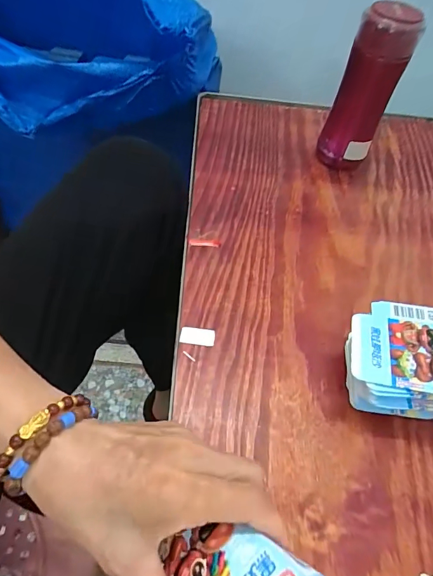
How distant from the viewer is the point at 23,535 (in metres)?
0.434

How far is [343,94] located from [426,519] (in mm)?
452

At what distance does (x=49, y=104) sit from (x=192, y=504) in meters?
0.659

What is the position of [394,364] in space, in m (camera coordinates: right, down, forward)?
(0.140, 0.060, 0.308)

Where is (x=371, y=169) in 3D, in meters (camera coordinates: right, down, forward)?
(0.220, -0.169, 0.549)

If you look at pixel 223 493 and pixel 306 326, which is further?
pixel 306 326

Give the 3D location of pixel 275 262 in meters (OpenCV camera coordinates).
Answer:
(0.066, -0.028, 0.433)

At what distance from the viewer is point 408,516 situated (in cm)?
29.8

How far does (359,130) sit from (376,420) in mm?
363

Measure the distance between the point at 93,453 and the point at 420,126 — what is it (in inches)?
26.56

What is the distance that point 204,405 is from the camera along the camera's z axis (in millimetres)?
336

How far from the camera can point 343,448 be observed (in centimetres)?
32.5

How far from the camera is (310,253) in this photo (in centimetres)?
44.7

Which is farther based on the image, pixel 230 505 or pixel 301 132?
pixel 301 132

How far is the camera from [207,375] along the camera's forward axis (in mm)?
350

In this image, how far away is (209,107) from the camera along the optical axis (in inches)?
24.27

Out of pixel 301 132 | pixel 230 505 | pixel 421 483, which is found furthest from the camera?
pixel 301 132

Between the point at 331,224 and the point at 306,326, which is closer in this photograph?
the point at 306,326

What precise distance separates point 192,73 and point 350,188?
0.993ft

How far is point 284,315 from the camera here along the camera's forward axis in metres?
0.394

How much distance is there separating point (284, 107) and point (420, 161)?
227mm

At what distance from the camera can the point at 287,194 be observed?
49.8 cm

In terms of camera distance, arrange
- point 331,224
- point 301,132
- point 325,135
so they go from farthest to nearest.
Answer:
point 301,132 → point 325,135 → point 331,224
